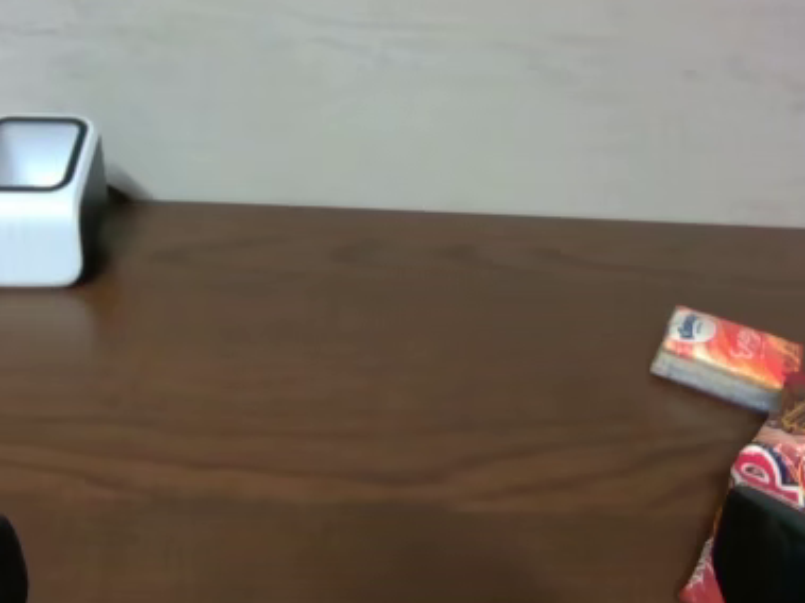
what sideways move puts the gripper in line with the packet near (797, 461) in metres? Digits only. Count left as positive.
-0.209
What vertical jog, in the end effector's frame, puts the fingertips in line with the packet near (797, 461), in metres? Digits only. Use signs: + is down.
0.126
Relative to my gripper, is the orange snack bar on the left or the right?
right
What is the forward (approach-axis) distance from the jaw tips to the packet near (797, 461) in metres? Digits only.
0.194
